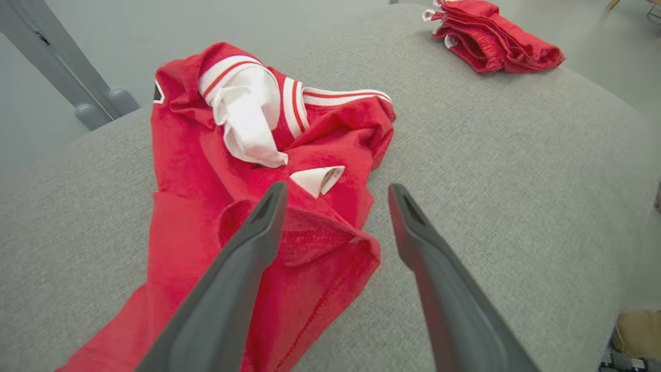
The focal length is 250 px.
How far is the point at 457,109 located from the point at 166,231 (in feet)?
0.993

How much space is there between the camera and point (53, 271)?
177mm

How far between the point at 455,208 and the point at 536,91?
238mm

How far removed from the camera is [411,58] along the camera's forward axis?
1.130ft

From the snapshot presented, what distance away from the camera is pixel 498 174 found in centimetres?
24.0

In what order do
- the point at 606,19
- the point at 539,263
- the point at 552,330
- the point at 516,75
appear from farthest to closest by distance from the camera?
the point at 606,19
the point at 516,75
the point at 539,263
the point at 552,330

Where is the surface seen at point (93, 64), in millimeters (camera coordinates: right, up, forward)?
(-458, 216, 460)

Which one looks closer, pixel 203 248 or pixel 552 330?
pixel 203 248

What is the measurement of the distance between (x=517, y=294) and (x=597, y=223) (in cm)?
12.7

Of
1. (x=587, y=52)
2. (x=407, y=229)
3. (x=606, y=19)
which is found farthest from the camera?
(x=606, y=19)

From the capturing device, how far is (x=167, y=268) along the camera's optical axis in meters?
0.142

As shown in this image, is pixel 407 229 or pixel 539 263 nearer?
pixel 407 229

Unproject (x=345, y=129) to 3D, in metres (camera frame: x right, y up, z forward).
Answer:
(0.012, 0.037, 0.198)

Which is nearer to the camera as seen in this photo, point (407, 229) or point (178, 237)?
point (407, 229)

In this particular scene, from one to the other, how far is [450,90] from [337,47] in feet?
0.556

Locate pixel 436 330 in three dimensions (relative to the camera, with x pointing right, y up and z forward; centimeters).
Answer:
(2.7, -3.9, 6.2)

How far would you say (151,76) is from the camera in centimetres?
54.4

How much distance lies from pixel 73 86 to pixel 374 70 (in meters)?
0.571

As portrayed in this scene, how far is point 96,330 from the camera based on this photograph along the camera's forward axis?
15.6cm

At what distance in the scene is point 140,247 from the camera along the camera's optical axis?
0.617 ft

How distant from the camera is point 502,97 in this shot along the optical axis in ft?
1.005

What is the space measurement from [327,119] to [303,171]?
0.187 ft

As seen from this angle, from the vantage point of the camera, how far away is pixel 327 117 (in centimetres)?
19.4
